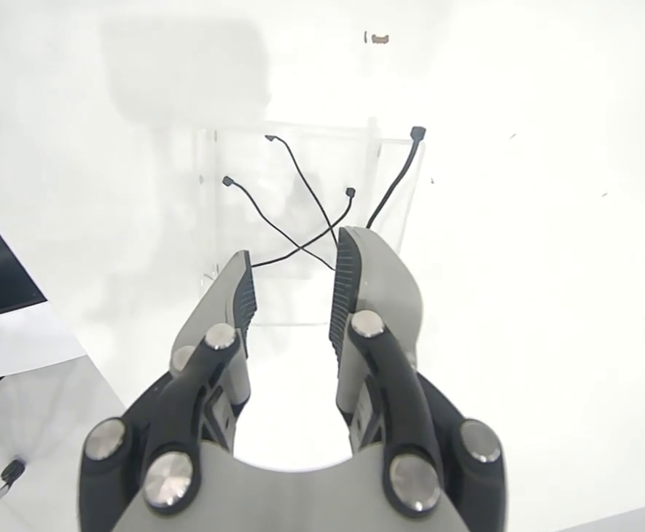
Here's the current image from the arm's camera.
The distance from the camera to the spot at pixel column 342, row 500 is 0.058 m.
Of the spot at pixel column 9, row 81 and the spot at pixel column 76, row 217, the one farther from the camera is the spot at pixel column 76, row 217.
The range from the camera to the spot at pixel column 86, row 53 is 0.129 m.
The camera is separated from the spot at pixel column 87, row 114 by 0.139 m.
